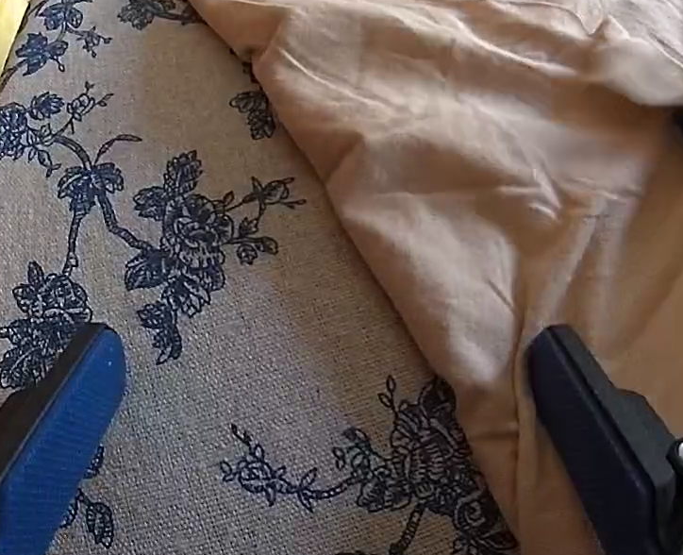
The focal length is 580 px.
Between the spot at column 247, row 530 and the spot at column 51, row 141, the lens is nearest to the spot at column 247, row 530.
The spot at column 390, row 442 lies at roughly 11 centimetres from the camera.
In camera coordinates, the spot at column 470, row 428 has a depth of 11 centimetres.
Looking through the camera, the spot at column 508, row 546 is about 10 centimetres away.
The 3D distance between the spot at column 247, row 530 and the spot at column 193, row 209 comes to 8 centimetres.
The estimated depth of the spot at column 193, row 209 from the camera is 14 centimetres.
